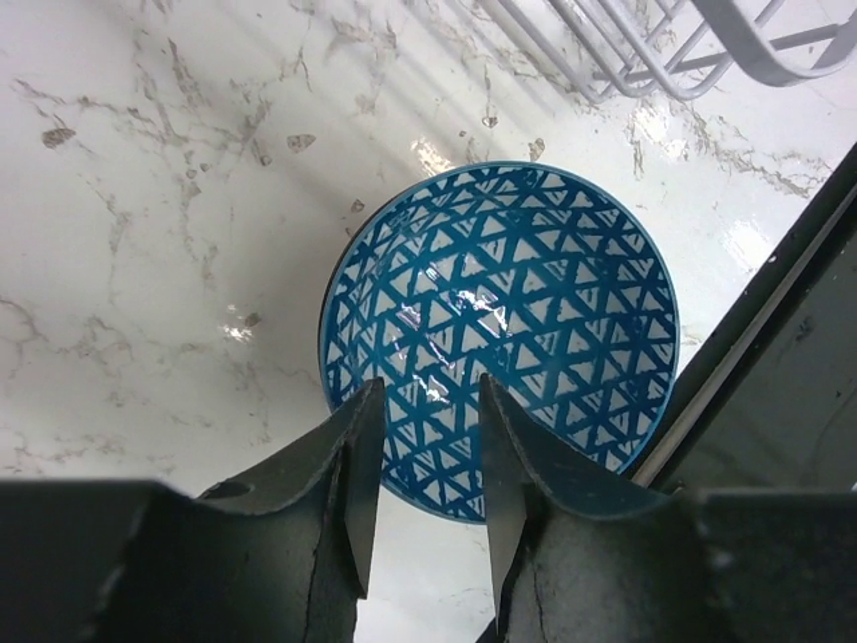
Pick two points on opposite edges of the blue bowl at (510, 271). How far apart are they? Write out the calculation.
Actual span: about 11.9 cm
Edge pixels: (326, 397), (667, 273)
Span in the image = sqrt((667 - 326)^2 + (397 - 273)^2) = 363 px
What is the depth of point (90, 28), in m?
0.185
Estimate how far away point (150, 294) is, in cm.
20.2
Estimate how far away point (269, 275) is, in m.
0.214
